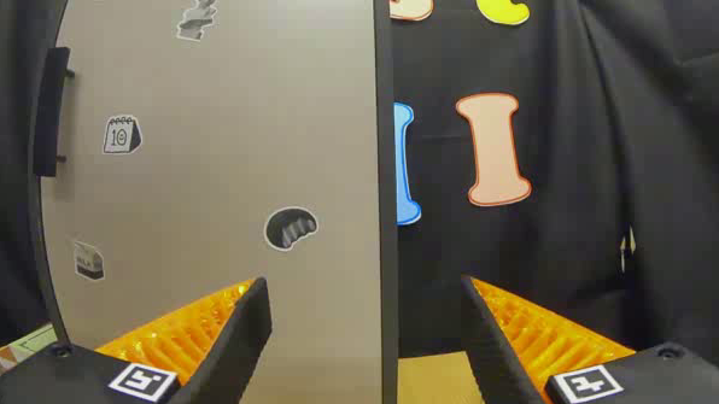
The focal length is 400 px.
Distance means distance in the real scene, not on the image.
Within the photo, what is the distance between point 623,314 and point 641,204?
0.298 m

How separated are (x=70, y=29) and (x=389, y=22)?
1.151ft

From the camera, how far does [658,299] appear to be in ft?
2.135

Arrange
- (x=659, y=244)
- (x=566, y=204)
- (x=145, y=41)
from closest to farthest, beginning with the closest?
(x=145, y=41) < (x=659, y=244) < (x=566, y=204)

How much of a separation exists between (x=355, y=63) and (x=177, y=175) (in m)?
0.201

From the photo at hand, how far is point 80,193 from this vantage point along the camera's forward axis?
12.56 inches

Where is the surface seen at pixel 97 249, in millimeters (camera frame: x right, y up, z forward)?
(-261, -69, 326)

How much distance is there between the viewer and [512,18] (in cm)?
96.3

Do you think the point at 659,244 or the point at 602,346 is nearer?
the point at 602,346

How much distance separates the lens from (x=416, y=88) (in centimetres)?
105.0

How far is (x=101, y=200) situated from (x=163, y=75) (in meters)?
0.153

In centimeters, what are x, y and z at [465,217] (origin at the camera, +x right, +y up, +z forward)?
(29.8, -5.8, 107.4)

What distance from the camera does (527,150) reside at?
101.4 cm

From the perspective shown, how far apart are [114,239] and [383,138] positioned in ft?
0.933

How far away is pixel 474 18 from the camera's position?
0.983 meters

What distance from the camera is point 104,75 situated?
1.012ft

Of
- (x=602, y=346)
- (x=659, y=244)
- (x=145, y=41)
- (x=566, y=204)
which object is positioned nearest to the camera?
(x=602, y=346)

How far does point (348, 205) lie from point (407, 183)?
0.764 m

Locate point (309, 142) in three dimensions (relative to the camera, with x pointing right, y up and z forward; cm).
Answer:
(-4.4, 5.8, 33.1)

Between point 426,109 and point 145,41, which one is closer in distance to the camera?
point 145,41

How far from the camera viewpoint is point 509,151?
3.360 feet

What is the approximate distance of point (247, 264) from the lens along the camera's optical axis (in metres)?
0.336
